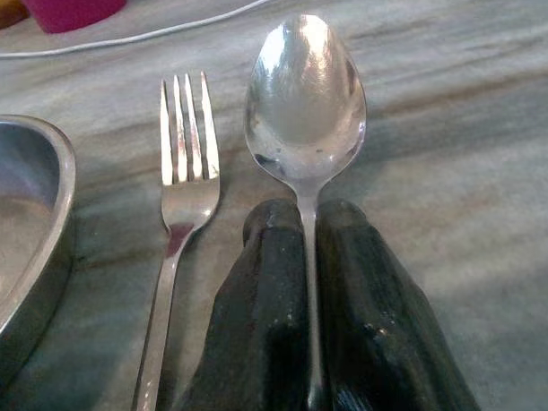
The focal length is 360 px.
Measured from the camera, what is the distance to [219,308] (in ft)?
0.221

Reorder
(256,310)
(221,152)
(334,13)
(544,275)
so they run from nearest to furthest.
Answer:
(256,310) < (544,275) < (221,152) < (334,13)

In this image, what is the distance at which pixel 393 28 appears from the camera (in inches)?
7.54

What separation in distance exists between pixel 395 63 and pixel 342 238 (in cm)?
11.9

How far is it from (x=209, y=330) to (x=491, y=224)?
0.081 metres

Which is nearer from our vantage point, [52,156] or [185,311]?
[185,311]

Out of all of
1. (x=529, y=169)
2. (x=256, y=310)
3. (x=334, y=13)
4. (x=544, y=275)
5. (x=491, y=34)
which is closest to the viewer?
(x=256, y=310)

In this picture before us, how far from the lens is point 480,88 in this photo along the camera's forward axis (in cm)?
14.1

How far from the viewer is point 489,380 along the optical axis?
0.075 m

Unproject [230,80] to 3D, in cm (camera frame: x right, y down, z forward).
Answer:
(-2.2, -6.5, 18.6)

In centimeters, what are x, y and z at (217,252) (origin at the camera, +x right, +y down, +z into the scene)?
(-1.7, 1.4, 11.0)

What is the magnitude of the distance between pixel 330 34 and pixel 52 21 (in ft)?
0.973

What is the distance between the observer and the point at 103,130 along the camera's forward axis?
0.175 m

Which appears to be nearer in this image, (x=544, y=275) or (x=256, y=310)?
(x=256, y=310)

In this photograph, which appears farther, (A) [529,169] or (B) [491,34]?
(B) [491,34]

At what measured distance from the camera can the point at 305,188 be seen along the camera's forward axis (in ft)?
0.388

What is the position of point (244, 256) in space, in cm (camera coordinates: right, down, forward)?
(-0.7, 1.1, 8.2)

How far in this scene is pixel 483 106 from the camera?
0.133 metres

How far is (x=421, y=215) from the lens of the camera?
0.106 metres

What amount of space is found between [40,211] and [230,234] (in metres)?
0.075

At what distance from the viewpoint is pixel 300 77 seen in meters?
0.124

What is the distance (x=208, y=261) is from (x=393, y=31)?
15.7 centimetres
